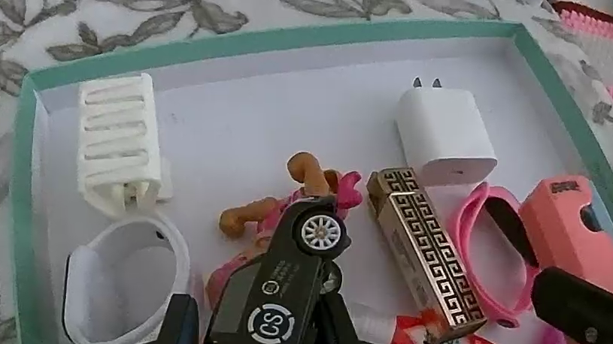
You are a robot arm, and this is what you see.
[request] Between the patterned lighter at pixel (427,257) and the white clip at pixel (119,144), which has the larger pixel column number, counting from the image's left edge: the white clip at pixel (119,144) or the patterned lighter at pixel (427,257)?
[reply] the patterned lighter
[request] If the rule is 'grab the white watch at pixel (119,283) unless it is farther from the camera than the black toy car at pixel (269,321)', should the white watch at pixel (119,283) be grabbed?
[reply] no
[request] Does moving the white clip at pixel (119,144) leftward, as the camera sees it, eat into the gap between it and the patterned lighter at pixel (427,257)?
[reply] no
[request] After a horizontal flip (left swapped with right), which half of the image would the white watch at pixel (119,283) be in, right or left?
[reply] right
